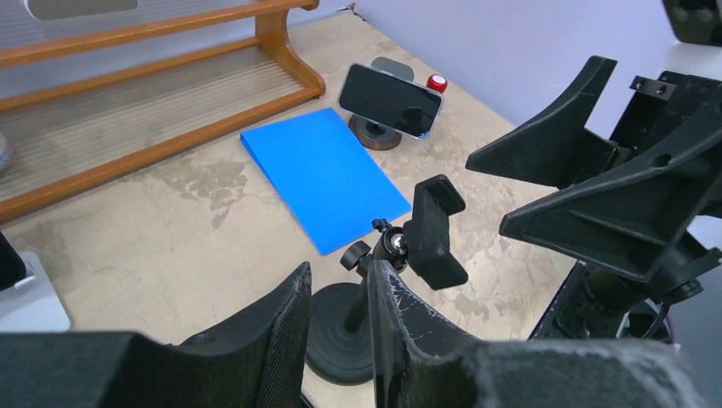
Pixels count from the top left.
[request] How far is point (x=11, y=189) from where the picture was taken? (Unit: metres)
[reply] 0.417 metres
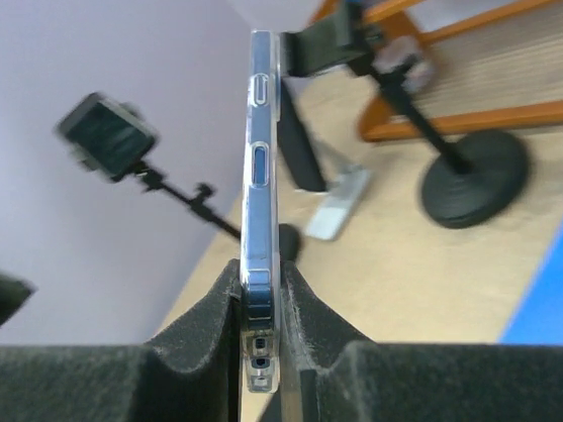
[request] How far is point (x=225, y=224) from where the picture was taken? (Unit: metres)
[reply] 0.601 metres
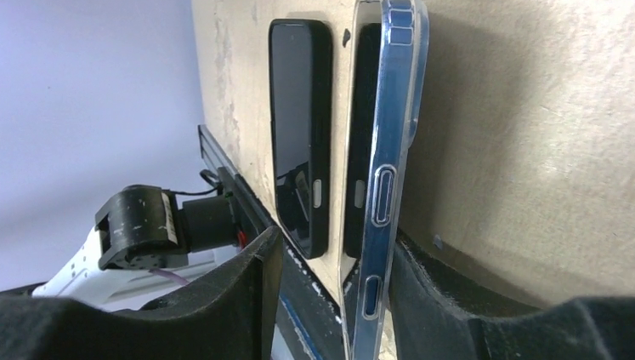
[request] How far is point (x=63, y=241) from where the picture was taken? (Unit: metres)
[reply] 0.659 metres
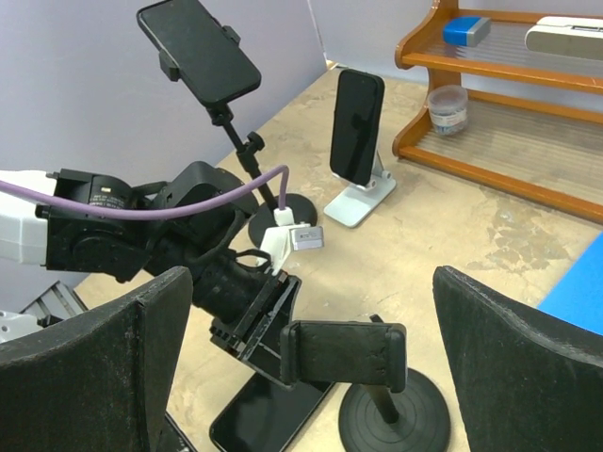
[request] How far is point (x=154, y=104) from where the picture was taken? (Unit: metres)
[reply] 0.729 metres
